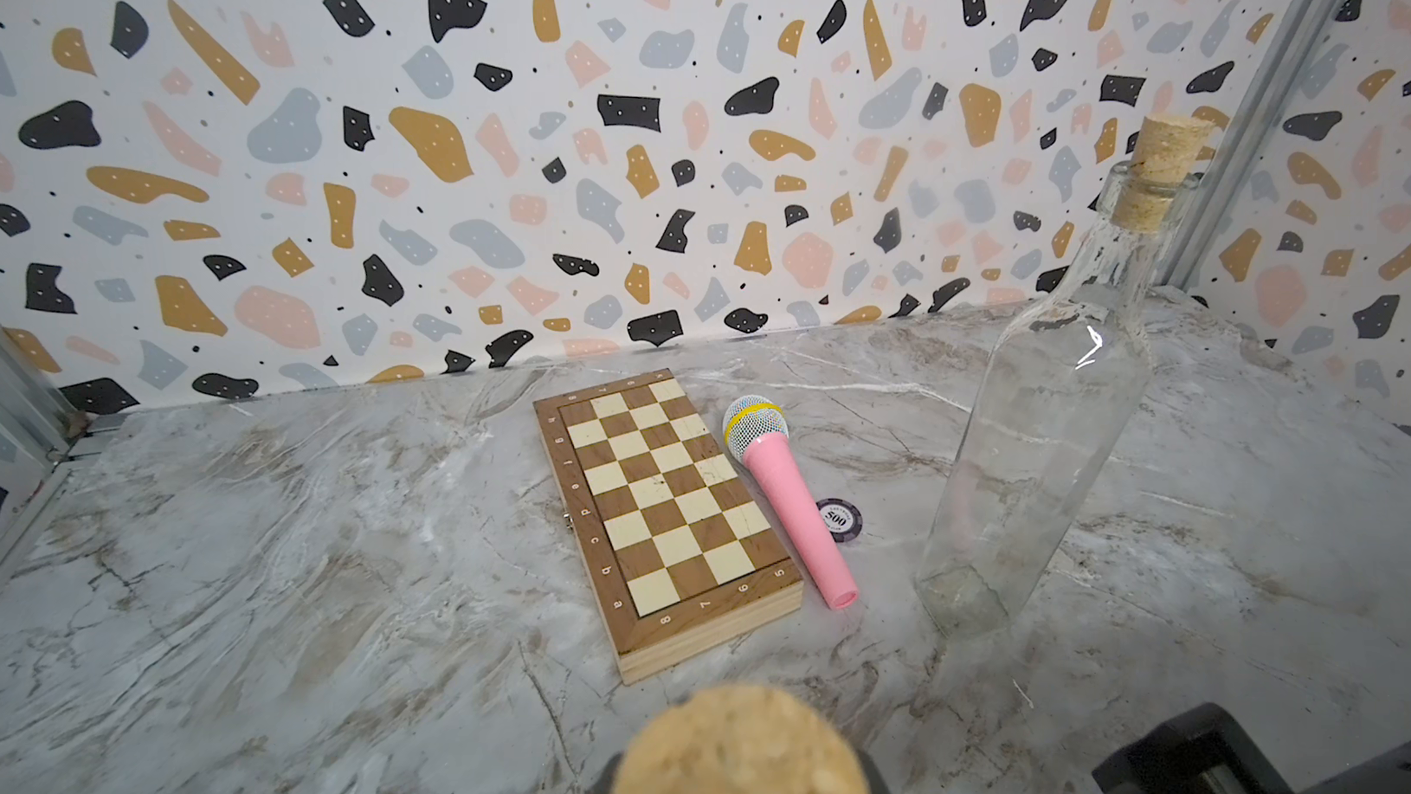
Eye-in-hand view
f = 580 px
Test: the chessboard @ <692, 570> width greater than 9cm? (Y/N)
Y
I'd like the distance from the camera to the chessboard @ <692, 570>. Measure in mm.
365mm
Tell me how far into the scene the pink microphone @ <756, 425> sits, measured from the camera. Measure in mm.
441mm
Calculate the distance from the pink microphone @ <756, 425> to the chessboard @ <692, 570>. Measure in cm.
12.3cm
